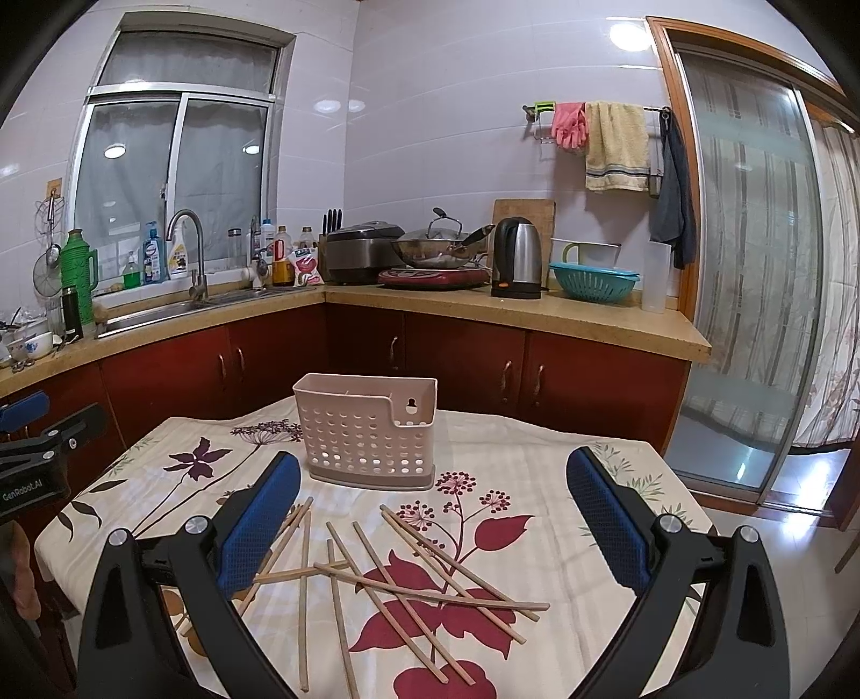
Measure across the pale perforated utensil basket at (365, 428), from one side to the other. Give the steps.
True size ≈ 15.7 cm
Edges: (361, 487), (366, 376)
Apparent size = sqrt((366 - 361)^2 + (487 - 376)^2) = 111 px
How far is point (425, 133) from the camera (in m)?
1.300
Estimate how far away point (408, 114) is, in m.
1.316
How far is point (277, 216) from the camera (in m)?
1.397
